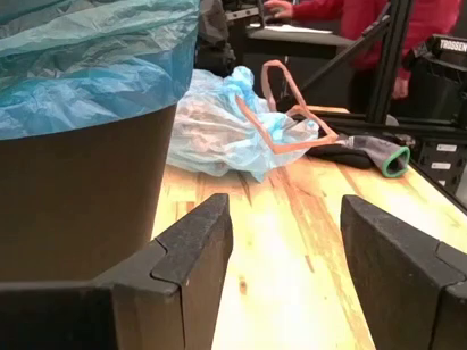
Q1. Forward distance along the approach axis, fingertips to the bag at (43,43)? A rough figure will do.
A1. 2 in

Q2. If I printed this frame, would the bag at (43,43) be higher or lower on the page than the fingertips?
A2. higher

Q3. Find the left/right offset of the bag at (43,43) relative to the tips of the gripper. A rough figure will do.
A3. left by 4 in

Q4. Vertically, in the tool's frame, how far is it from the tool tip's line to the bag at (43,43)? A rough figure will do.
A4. up by 2 in

